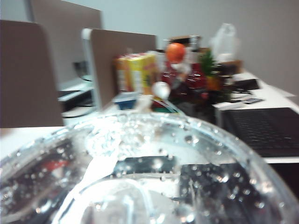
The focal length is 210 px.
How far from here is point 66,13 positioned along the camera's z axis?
3.290 feet

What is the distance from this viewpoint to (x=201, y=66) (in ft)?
2.89

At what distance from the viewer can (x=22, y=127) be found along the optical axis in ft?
1.42

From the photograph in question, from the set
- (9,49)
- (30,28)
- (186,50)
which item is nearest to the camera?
(9,49)

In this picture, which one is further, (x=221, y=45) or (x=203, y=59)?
(x=221, y=45)

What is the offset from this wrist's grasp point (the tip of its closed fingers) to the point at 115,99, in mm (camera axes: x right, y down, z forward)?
(-111, -79, 577)

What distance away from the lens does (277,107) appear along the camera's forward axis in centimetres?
74.3

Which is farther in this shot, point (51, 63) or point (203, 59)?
point (203, 59)

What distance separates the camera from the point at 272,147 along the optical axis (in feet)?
1.58

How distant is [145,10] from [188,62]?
127.1 centimetres

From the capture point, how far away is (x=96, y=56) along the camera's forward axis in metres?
0.73

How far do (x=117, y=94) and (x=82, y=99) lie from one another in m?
0.42

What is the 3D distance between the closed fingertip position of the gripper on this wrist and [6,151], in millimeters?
246

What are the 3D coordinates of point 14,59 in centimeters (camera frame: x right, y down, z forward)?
(-26.7, -10.1, 41.0)

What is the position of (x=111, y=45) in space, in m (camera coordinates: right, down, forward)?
(-0.166, -0.266, 0.847)

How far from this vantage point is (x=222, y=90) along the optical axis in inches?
34.05

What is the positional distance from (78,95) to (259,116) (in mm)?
937

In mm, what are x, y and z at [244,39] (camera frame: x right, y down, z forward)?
(803, -650, 1891)

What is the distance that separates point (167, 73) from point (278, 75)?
1.53 meters

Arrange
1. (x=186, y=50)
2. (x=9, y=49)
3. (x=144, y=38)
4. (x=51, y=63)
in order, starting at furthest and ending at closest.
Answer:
(x=144, y=38)
(x=186, y=50)
(x=51, y=63)
(x=9, y=49)

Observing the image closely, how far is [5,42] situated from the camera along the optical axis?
15.35 inches

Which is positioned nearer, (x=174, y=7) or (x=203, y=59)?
(x=203, y=59)

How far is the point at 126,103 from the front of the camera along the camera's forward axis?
2.153 ft

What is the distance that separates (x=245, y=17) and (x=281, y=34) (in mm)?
342

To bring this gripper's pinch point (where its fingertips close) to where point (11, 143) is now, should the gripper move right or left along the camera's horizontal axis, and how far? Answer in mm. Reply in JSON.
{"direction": "left", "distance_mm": 186}

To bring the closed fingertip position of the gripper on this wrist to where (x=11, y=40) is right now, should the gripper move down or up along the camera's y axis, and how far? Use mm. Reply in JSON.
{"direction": "up", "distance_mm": 174}

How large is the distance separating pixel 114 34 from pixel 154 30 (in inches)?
43.77
